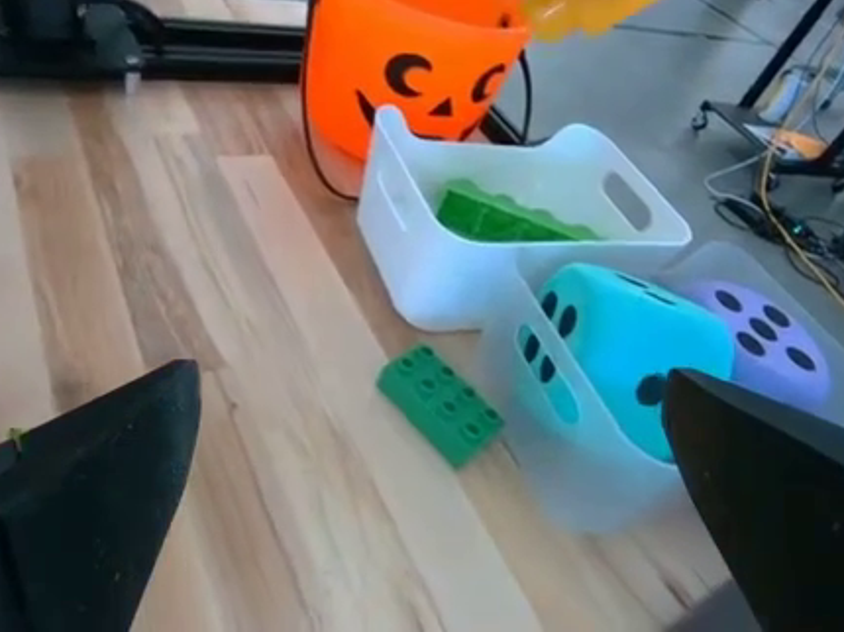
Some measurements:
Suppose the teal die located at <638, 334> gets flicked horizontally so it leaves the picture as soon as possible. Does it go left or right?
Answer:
right
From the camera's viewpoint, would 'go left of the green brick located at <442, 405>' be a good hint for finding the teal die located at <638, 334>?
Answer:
no
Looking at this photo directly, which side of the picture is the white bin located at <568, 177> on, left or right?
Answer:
right
